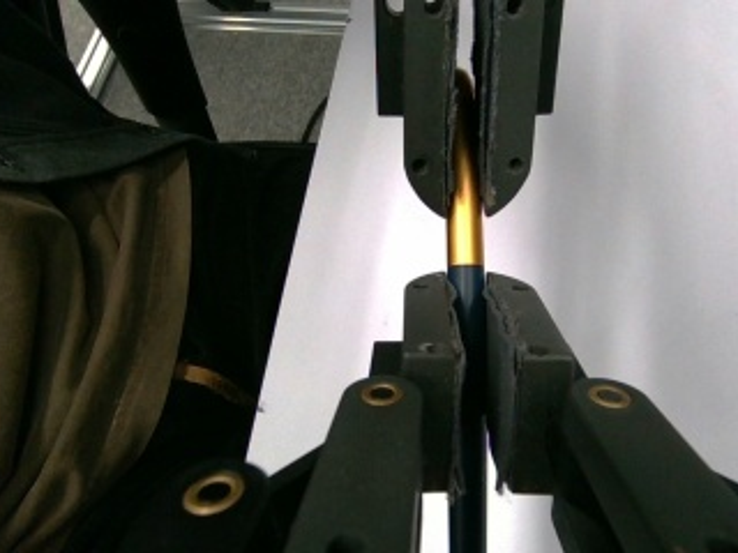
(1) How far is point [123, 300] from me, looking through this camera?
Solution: 30.6 cm
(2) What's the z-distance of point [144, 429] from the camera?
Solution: 29.4 cm
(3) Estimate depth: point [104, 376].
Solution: 28.4 cm
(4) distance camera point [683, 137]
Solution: 21.3 cm
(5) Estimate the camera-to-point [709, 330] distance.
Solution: 18.1 cm
